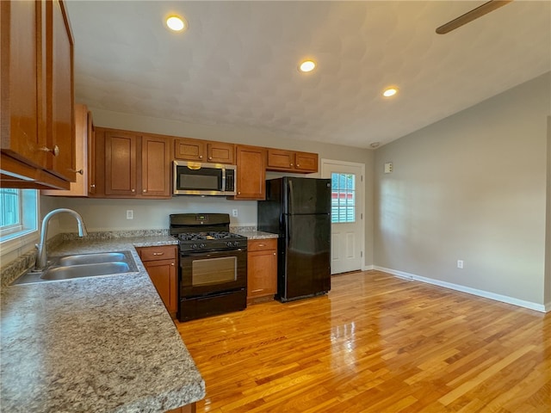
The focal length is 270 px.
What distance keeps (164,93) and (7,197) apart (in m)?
1.70

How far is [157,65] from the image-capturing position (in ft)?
8.05

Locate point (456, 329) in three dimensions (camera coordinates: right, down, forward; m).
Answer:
(1.87, 1.27, 2.84)

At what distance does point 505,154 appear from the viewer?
3605 mm

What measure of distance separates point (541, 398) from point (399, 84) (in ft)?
9.99

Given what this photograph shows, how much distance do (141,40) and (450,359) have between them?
361 cm

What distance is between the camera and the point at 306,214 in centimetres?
365

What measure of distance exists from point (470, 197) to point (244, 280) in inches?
134

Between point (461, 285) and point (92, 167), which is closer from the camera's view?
point (92, 167)

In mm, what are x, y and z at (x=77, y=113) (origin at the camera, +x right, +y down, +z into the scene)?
(-1488, -700, 2057)

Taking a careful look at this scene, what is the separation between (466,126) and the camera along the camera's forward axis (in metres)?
3.98

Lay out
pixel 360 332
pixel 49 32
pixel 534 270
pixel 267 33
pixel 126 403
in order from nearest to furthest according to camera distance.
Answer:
1. pixel 126 403
2. pixel 49 32
3. pixel 267 33
4. pixel 360 332
5. pixel 534 270

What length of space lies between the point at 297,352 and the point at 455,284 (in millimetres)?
3051

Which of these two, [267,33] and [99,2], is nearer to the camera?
[99,2]

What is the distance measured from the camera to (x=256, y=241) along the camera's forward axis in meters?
3.47

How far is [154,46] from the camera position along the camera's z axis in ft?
7.29

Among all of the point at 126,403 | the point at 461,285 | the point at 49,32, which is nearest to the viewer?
the point at 126,403

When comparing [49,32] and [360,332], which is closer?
[49,32]

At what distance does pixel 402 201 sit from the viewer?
15.9 ft

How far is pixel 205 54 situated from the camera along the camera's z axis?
2.38m

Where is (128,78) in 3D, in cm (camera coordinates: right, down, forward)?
(-139, -121, 260)

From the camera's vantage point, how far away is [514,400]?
71.7 inches

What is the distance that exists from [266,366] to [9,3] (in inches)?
94.5
